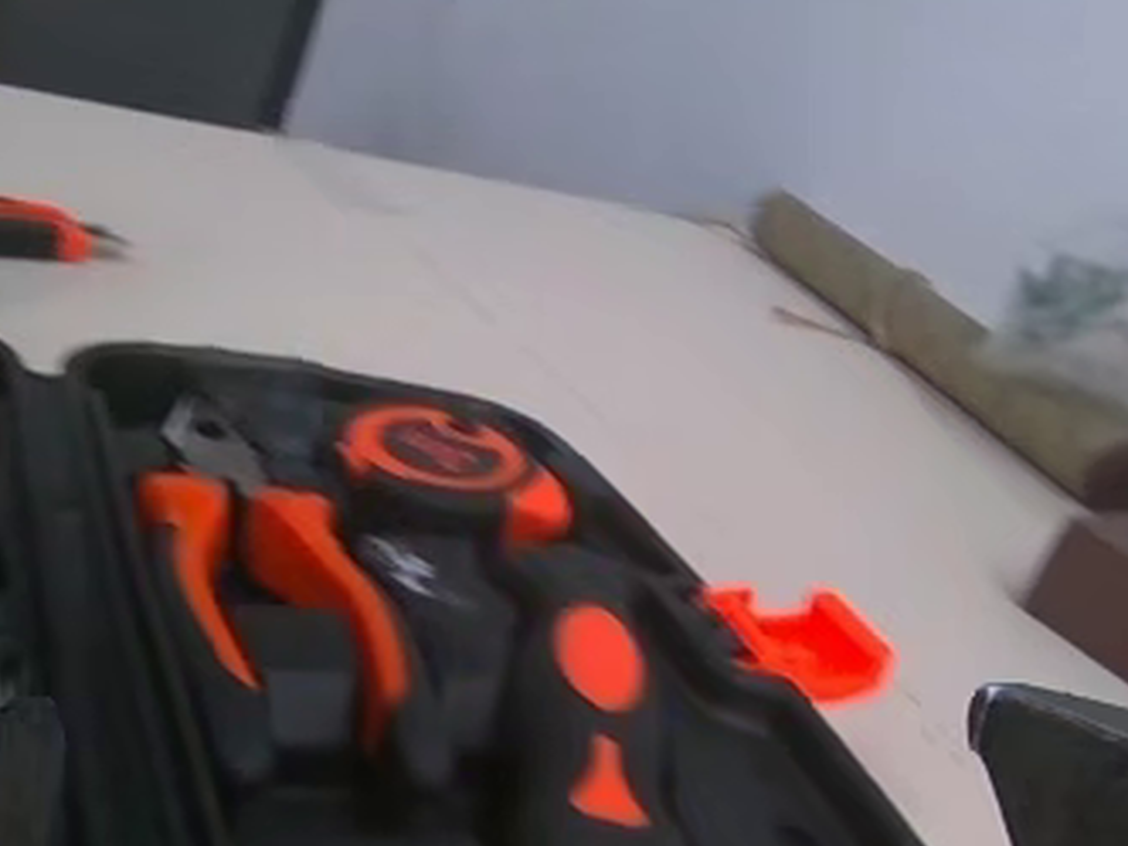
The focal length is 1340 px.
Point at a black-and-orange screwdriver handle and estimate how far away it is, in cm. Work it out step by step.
Pixel: (586, 715)
Opposite edges: (507, 728), (663, 723)
Size in pixels = sqrt((663 - 507)**2 + (728 - 723)**2) = 156 px
Physical size ~ 3.0 cm
Distance = focal length * physical size / size in pixels = 1340 * 3.0 / 156 = 25.8 cm
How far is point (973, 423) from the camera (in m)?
0.636
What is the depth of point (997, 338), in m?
0.632
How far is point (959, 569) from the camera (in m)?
0.464
